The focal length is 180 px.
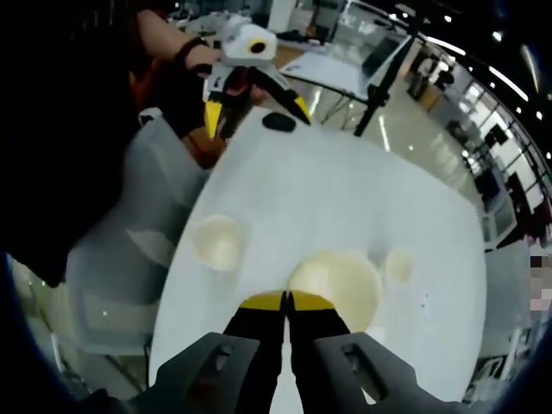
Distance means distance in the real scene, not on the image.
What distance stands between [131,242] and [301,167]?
0.409 m

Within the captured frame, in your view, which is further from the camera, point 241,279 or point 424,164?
point 424,164

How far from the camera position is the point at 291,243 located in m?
0.349

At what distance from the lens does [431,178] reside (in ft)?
1.831

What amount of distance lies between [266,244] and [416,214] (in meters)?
0.446

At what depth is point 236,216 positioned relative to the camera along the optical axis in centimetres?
35.3

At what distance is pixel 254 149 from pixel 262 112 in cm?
17.4

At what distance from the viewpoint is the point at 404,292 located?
33.7 cm

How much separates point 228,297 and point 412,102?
219.48 inches

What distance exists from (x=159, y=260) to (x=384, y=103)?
80.9cm

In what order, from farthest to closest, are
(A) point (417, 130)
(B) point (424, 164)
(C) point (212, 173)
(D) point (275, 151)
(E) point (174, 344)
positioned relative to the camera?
(A) point (417, 130)
(B) point (424, 164)
(D) point (275, 151)
(C) point (212, 173)
(E) point (174, 344)

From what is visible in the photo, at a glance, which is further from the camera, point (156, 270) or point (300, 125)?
point (300, 125)

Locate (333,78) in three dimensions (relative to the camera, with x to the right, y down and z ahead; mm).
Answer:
(144, -394, 434)

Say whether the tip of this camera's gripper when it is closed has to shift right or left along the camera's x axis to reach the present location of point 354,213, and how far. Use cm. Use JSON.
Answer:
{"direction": "right", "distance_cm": 15.1}

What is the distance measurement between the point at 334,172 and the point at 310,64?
1.325 ft

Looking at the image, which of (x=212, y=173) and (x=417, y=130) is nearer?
(x=212, y=173)

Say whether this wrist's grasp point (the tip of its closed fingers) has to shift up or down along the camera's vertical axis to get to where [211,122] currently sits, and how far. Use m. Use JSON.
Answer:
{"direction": "up", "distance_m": 0.179}

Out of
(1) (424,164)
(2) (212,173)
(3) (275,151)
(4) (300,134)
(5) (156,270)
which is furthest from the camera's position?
(1) (424,164)

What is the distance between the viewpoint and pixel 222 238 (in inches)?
9.88

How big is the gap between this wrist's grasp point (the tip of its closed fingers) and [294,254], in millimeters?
215

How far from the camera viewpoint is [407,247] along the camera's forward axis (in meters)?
0.392

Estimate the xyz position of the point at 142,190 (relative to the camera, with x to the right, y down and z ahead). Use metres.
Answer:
(-0.254, -0.035, 0.253)

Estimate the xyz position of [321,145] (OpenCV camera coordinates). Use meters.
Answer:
(0.102, -0.183, 0.489)

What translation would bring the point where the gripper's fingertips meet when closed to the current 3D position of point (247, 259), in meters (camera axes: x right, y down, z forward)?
(-0.079, 0.034, 0.193)

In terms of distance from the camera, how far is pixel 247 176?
0.399 meters

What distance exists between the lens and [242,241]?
0.333 metres

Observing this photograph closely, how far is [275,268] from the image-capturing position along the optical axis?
1.054 feet
